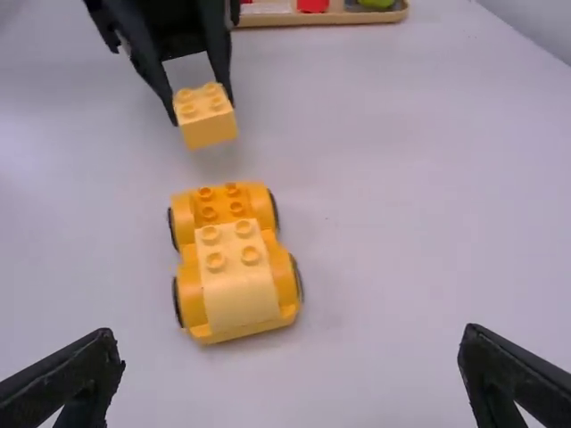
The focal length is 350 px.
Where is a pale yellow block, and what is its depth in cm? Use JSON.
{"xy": [238, 287], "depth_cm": 15.3}
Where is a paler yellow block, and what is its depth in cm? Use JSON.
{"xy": [202, 109], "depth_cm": 20.2}
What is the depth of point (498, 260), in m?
0.212
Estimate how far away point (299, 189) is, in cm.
24.8
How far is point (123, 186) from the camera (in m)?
0.246
